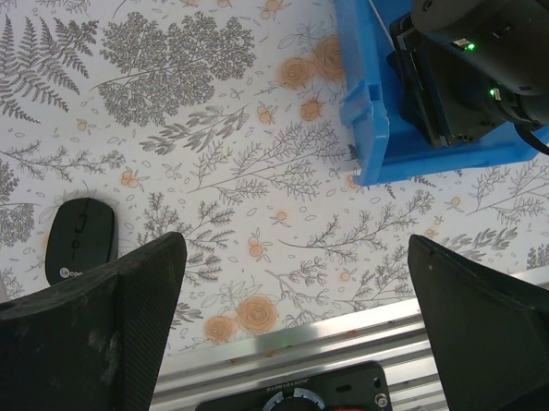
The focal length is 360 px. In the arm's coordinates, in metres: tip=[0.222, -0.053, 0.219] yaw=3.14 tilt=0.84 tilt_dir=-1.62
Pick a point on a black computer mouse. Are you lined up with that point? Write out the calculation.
Black computer mouse: pixel (81, 239)
Where the gripper would land if lowered vertically: (285, 208)
Error right in the image ≈ -0.187 m
Error up in the image ≈ -0.026 m
Image right, in the arm's axes = (cos(yaw), sin(yaw)) = (cos(3.14), sin(3.14)) = (-1.000, 0.002)
Image up, in the arm's axes = (-sin(yaw), cos(yaw)) = (-0.002, -1.000)
Move = error right × image right + error up × image up = -0.187 × (-1.000, 0.002) + (-0.026) × (-0.002, -1.000) = (0.187, 0.026) m
Goal = tip + move = (0.222, -0.053) + (0.187, 0.026) = (0.409, -0.027) m
Length of the move = √(0.187² + 0.026²) = 0.189 m
Lined up (within 0.02 m)? 0.189 ≥ 0.02, so no
